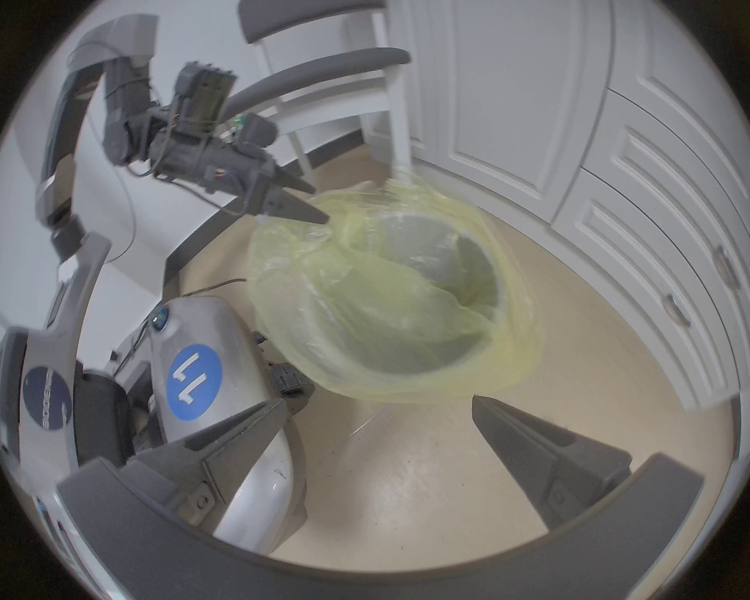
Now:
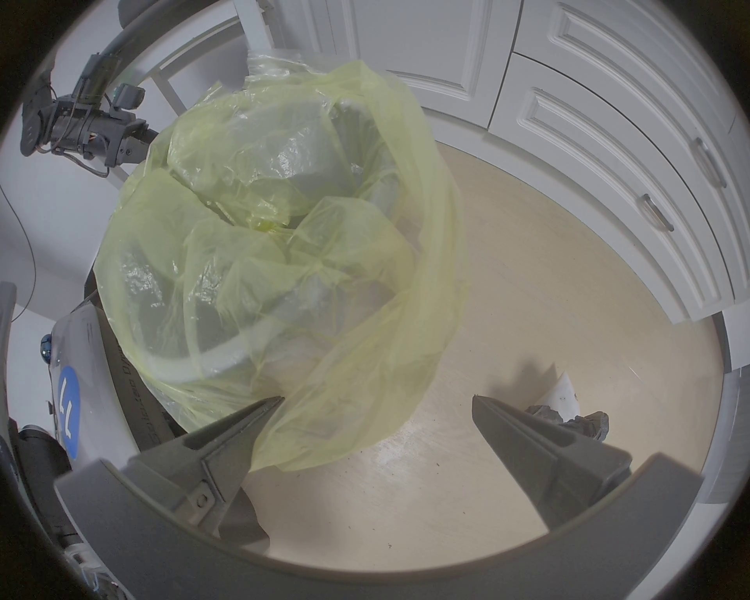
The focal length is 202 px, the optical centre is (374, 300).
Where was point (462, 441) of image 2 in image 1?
[485, 470]
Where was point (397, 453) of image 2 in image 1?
[435, 468]
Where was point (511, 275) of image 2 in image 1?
[547, 351]
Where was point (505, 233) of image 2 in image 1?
[549, 316]
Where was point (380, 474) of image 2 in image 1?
[417, 482]
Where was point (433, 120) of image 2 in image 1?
[508, 207]
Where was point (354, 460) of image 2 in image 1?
[400, 467]
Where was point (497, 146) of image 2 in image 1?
[556, 239]
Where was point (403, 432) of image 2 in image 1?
[443, 453]
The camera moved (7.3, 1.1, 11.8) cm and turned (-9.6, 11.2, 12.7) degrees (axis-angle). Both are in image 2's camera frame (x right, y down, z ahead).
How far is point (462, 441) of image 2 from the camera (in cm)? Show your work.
In image 1: (485, 470)
Lens distortion: too large to triangulate
Depth by eye ≈ 24.1 cm
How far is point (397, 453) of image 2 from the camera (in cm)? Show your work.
In image 1: (435, 468)
Lens distortion: too large to triangulate
Depth by eye ≈ 24.4 cm
